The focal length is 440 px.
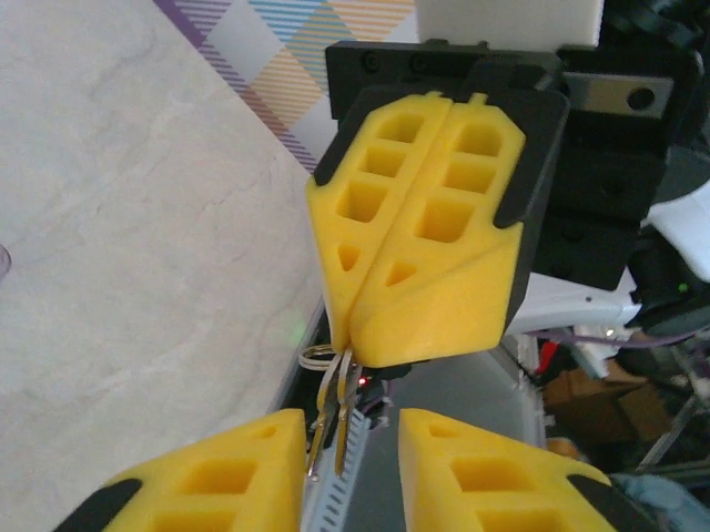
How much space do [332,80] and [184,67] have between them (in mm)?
509

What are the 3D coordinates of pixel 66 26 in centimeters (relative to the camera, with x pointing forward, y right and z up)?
(45.3, -29.7, 25.4)

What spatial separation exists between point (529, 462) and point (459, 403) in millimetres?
680

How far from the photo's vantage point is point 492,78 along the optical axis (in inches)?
4.27

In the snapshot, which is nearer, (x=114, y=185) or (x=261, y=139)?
(x=114, y=185)

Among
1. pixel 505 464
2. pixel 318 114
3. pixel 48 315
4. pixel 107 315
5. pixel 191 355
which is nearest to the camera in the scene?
pixel 505 464

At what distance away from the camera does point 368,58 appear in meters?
0.13

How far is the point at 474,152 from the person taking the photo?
10.6cm

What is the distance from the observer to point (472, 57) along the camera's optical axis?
0.12 metres

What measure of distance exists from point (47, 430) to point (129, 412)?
0.183ft

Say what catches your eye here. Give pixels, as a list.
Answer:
- key (330, 416)

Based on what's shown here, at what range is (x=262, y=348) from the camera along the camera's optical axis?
0.46 metres

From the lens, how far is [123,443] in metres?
0.33

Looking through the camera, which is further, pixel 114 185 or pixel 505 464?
pixel 114 185

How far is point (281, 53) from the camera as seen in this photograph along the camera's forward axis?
634mm

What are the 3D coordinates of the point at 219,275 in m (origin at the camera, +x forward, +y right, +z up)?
(0.461, -0.137, -0.008)

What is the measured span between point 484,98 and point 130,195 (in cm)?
40.4

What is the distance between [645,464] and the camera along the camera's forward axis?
2965 mm
